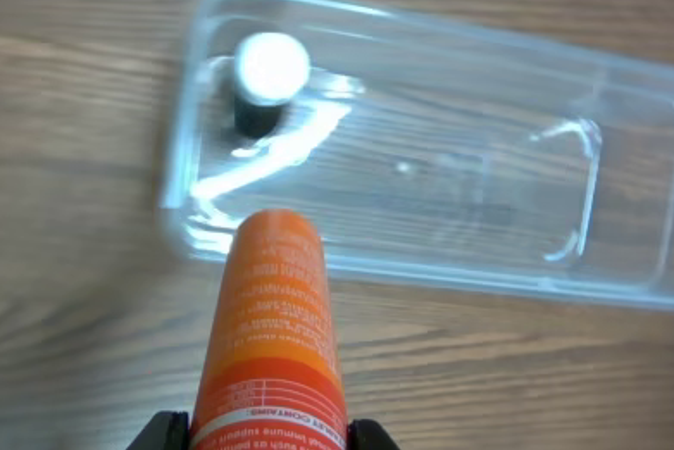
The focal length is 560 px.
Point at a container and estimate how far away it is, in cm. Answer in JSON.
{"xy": [500, 162], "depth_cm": 39.8}
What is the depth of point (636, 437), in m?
0.440
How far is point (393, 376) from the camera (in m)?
0.397
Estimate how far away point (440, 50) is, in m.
0.382
